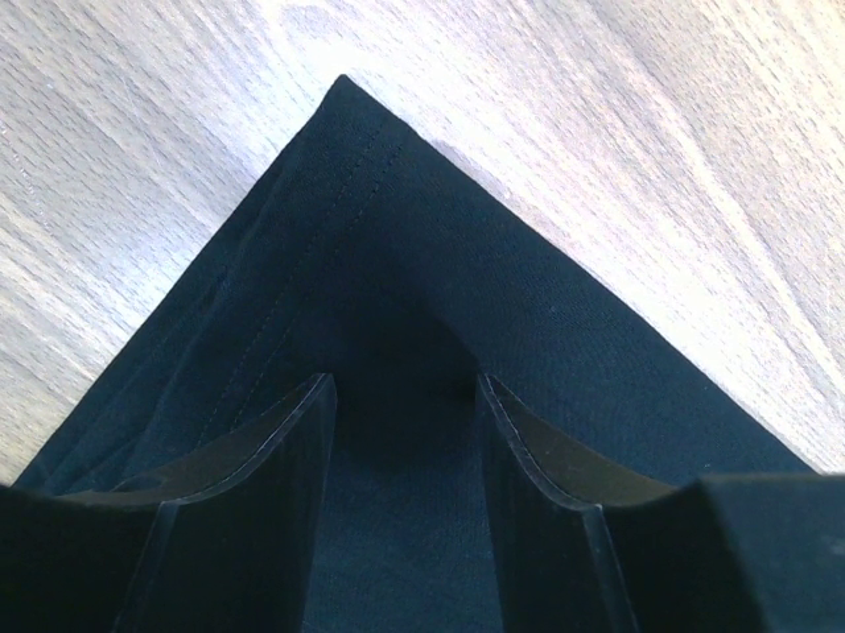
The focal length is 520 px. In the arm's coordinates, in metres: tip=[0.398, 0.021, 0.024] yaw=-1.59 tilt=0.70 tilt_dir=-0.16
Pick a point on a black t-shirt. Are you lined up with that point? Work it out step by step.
Black t-shirt: at (396, 238)
Where the gripper would land if it went straight down: (401, 377)
Error right in the picture ≈ -0.001 m
Error up in the picture ≈ 0.043 m
Picture right, in the arm's axes = (cos(yaw), sin(yaw)) = (cos(-1.59), sin(-1.59)) = (-0.019, -1.000)
Picture up, in the arm's axes = (-sin(yaw), cos(yaw)) = (1.000, -0.019)
Move = error right * picture right + error up * picture up = -0.001 * (-0.019, -1.000) + 0.043 * (1.000, -0.019) = (0.043, 0.000) m
Goal = tip + move = (0.398, 0.021) + (0.043, 0.000) = (0.441, 0.021) m
Distance to move = sqrt(0.043^2 + 0.000^2) = 0.043 m
Lined up (within 0.02 m)? 0.043 >= 0.02, so no
